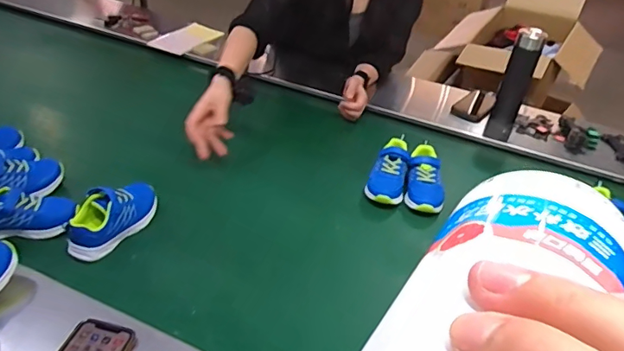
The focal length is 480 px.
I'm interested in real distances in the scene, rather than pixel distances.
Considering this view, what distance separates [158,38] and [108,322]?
1067mm

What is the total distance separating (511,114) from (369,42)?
1.368 feet

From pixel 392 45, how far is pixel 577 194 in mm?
1248

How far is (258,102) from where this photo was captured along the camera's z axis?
4.044ft

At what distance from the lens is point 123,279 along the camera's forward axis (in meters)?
0.720

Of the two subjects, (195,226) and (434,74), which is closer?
(195,226)

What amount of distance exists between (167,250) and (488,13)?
6.529 ft

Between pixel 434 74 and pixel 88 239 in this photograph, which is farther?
pixel 434 74

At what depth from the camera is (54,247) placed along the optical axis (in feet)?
2.507

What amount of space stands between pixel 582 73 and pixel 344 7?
3.856ft

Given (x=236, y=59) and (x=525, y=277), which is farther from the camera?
(x=236, y=59)

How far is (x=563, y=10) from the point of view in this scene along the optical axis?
208.0 centimetres

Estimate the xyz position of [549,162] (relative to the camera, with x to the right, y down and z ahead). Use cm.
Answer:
(58.0, -3.1, 117.5)

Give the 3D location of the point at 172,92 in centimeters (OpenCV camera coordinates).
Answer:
(-44.1, -26.3, 151.6)

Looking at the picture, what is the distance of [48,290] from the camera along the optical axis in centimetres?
68.9

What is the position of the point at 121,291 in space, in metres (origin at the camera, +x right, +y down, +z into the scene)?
(-0.281, 0.172, 0.708)

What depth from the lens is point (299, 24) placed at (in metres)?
1.307

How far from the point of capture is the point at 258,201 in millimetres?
866

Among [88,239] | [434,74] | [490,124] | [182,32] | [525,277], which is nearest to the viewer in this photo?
[525,277]

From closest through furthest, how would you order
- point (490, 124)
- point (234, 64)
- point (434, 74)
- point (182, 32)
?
point (234, 64), point (490, 124), point (182, 32), point (434, 74)

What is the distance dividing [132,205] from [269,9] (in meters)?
0.598

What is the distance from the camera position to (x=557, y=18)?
208.6 cm

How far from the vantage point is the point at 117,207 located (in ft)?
2.529
